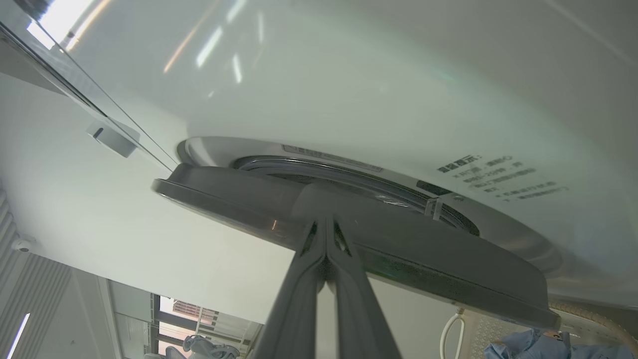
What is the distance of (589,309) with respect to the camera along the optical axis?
31.2 cm

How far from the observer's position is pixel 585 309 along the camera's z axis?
0.316 metres
